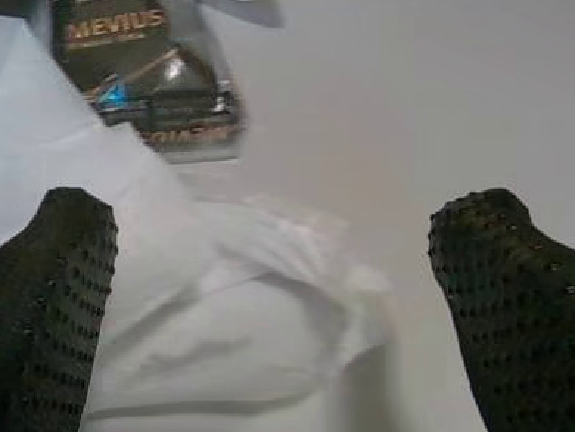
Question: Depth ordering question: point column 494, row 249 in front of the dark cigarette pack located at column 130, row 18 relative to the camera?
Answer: yes

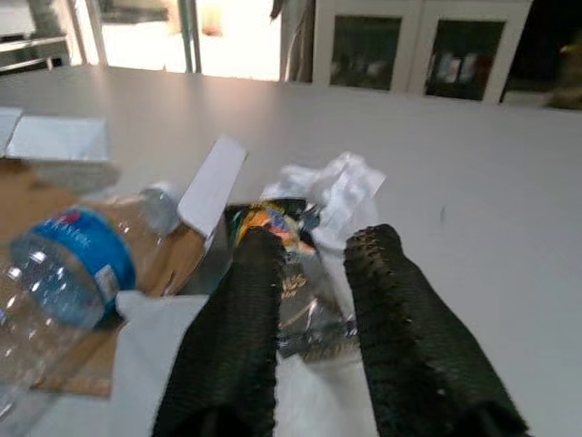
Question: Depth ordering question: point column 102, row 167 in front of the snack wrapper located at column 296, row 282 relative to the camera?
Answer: no

